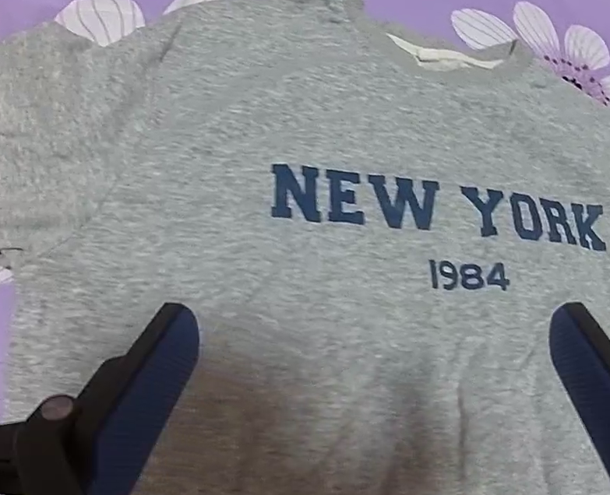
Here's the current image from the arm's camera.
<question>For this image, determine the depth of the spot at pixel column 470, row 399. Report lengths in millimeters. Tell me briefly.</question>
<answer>Maybe 209 mm.</answer>
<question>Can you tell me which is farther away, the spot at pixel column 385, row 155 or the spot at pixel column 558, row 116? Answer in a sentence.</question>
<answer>That's the spot at pixel column 558, row 116.</answer>
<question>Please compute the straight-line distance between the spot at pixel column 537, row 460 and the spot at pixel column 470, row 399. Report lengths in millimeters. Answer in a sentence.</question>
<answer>It's about 47 mm.</answer>
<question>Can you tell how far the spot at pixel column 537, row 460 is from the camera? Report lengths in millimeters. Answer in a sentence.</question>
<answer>The camera is 194 mm from the spot at pixel column 537, row 460.</answer>
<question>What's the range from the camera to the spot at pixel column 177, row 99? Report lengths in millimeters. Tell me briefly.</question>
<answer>Maybe 254 mm.</answer>
